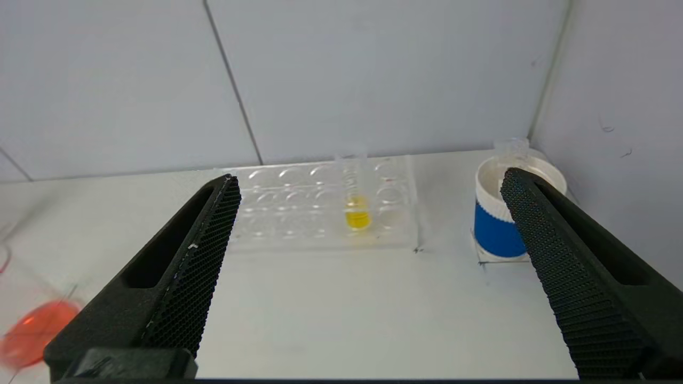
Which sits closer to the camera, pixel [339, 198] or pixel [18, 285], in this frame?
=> pixel [18, 285]
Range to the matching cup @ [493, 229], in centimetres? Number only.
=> 33.4
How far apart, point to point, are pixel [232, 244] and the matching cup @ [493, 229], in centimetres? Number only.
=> 29.3
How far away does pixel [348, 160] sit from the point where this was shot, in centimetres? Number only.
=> 51.6
